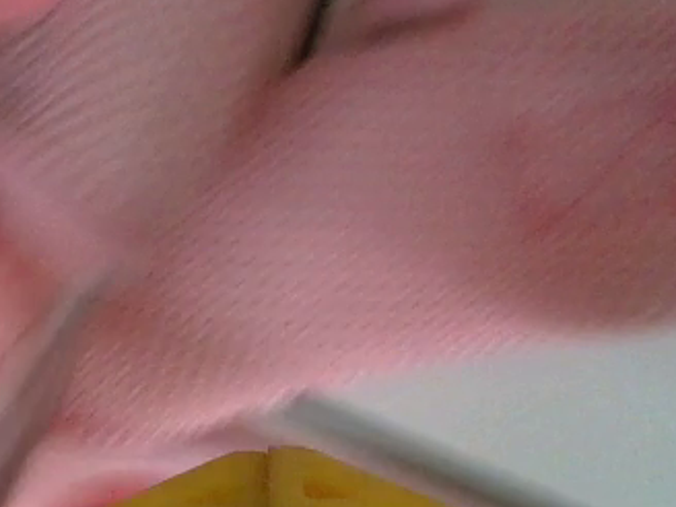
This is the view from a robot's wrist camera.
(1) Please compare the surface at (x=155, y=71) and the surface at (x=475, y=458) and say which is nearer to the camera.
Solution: It looks like the surface at (x=155, y=71) is nearer.
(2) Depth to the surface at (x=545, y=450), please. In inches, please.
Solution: I'd say 6.1 in.
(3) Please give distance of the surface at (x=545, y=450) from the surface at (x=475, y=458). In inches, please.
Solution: About 0.5 in, straight-line.
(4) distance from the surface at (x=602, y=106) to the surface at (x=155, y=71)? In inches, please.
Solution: My estimate is 2.8 in.
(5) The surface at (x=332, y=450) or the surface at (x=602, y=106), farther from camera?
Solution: That's the surface at (x=332, y=450).
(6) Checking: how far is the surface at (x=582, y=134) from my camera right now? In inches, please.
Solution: Somewhere near 5.3 in.
